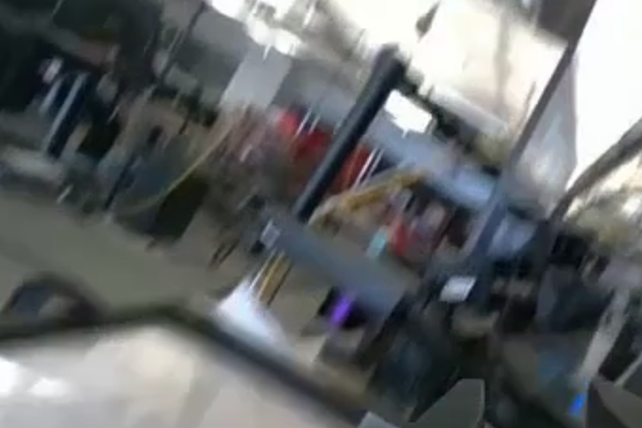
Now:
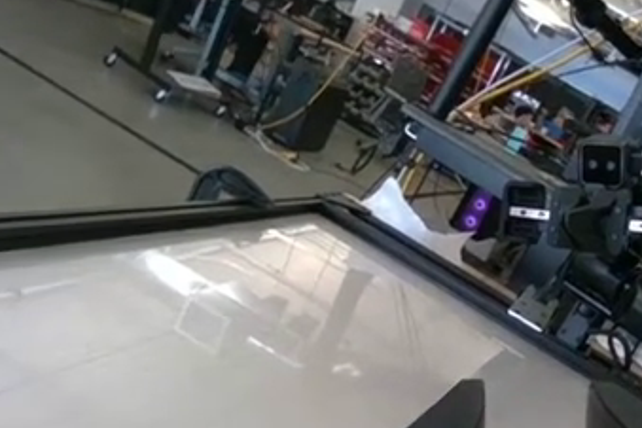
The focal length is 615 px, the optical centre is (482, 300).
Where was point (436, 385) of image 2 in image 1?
out of view
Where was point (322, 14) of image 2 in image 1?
[189, 99]
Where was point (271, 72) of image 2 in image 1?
[126, 158]
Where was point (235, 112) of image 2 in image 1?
[82, 197]
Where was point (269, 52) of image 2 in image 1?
[126, 136]
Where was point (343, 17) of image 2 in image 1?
[211, 105]
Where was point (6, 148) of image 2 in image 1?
out of view
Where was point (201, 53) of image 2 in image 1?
[46, 132]
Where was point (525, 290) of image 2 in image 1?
[385, 391]
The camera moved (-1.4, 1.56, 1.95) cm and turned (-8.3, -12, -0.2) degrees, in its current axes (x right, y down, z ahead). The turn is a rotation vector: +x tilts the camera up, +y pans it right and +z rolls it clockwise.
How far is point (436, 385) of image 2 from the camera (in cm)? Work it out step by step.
In image 1: out of view, so can't triangulate
Depth ≈ 49.8 cm
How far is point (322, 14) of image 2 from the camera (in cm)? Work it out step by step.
In image 1: (189, 99)
Lens distortion: small
Corrected for the turn = (189, 99) rotated by (8.3, 12, 0.2) degrees = (324, 13)
Parallax in x = 324 - 322 = 2 px, too small to triangulate
Depth ≈ 389.8 cm
